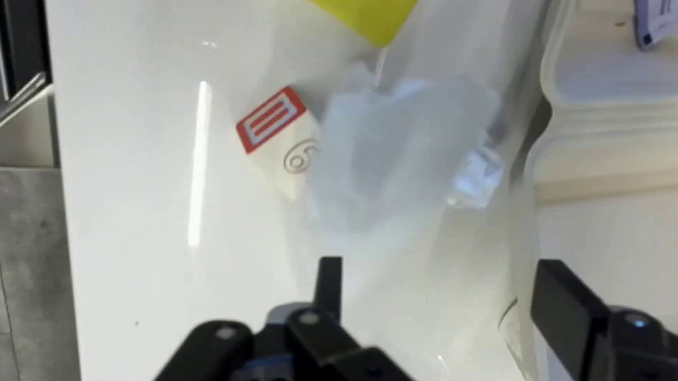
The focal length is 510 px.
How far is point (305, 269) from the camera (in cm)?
27.2
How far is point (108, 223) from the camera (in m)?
0.217
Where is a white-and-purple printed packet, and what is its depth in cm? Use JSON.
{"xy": [665, 8], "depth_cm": 25.6}
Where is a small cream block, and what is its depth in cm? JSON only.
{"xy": [275, 138], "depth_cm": 21.9}
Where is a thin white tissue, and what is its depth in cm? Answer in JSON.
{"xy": [381, 154], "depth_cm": 24.7}
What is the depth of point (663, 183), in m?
0.337
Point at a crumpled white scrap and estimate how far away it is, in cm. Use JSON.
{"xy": [479, 177], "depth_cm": 27.8}
